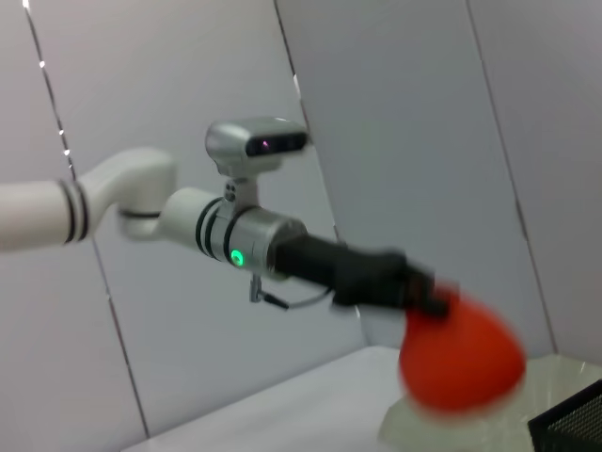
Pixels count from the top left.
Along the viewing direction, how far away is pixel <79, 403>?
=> 0.852 m
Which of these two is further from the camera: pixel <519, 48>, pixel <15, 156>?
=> pixel <15, 156>
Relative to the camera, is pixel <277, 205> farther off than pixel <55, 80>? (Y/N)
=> Y
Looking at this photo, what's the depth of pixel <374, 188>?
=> 0.926 m
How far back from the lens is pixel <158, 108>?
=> 0.908 m
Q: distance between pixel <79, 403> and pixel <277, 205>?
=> 0.438 m
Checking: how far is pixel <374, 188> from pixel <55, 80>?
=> 0.510 m
